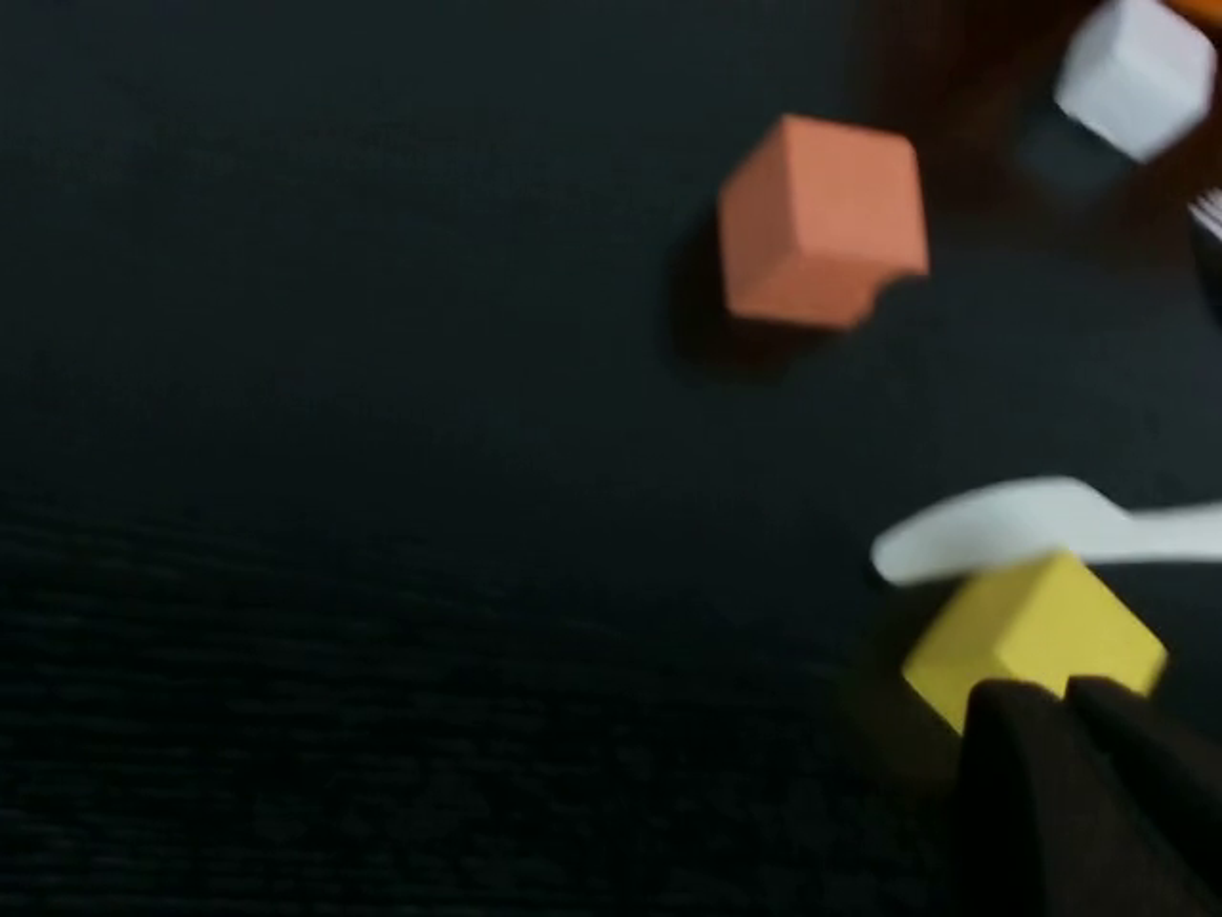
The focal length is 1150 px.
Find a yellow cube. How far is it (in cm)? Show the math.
Pixel: (1032, 639)
Opposite edges: (902, 666), (1135, 615)
Size in the image = √((1135 - 902)² + (666 - 615)²) = 239 px
Physical size ≈ 5.3 cm
Distance = focal length × physical size / size in the image = 1150 × 5.3 / 239 = 25.5 cm
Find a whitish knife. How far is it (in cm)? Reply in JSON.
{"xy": [1032, 532], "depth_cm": 30.0}
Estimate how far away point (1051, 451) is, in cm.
32.1
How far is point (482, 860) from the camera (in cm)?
23.2
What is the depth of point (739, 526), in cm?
27.9
